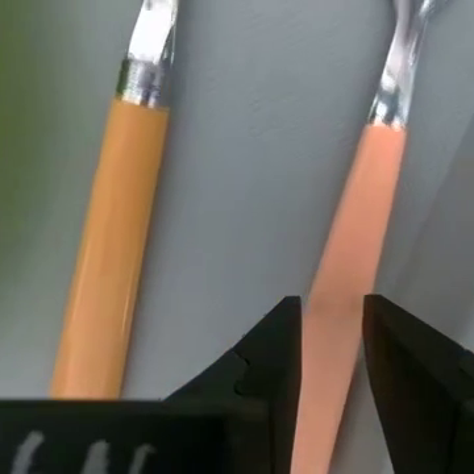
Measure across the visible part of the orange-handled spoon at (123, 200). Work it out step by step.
Real span ≈ 1.5 cm
Opposite edges: (91, 194), (152, 206)
Span in the image = √((152 - 91)² + (206 - 194)²) = 62 px
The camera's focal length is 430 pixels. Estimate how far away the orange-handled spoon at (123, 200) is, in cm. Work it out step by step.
Depth = focal length · real span / span in the image = 430 · 1.5 / 62 = 10.4 cm
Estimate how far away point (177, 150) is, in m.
0.11
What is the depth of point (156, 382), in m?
0.13
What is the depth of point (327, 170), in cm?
11.3
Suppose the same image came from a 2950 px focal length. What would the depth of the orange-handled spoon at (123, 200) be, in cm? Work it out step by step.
Depth = focal length · real span / span in the image = 2950 · 1.5 / 62 = 71.4 cm
